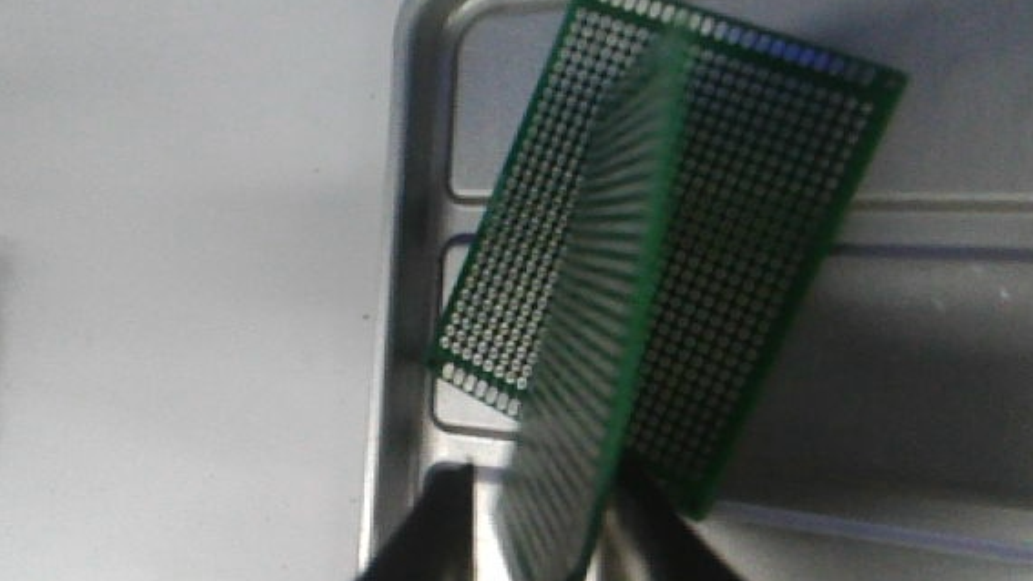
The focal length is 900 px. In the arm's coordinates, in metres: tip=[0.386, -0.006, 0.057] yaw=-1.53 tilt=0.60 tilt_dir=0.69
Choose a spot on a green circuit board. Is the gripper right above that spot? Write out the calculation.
Green circuit board: pixel (605, 363)
Where the gripper would land: (540, 531)
Offset right in the image ≈ 0.012 m
Offset up in the image ≈ 0.022 m
Image right, in the arm's axes = (cos(yaw), sin(yaw)) = (cos(-1.53), sin(-1.53)) = (0.041, -0.999)
Image up, in the arm's axes = (-sin(yaw), cos(yaw)) = (0.999, 0.041)
Move = offset right × image right + offset up × image up = 0.012 × (0.041, -0.999) + 0.022 × (0.999, 0.041) = (0.022, -0.011) m
Goal = tip + move = (0.386, -0.006) + (0.022, -0.011) = (0.408, -0.017) m
Length of the move = √(0.022² + (-0.011)²) = 0.025 m
Lined up (within 0.02 m)? 0.025 ≥ 0.02, so no
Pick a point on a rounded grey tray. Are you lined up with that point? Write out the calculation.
Rounded grey tray: pixel (418, 88)
Where the gripper would land: (540, 531)
Offset right in the image ≈ -0.040 m
Offset up in the image ≈ 0.078 m
Image right, in the arm's axes = (cos(yaw), sin(yaw)) = (cos(-1.53), sin(-1.53)) = (0.041, -0.999)
Image up, in the arm's axes = (-sin(yaw), cos(yaw)) = (0.999, 0.041)
Move = offset right × image right + offset up × image up = -0.040 × (0.041, -0.999) + 0.078 × (0.999, 0.041) = (0.076, 0.043) m
Goal = tip + move = (0.386, -0.006) + (0.076, 0.043) = (0.462, 0.037) m
Length of the move = √(0.076² + 0.043²) = 0.087 m
Lined up (within 0.02 m)? 0.087 ≥ 0.02, so no
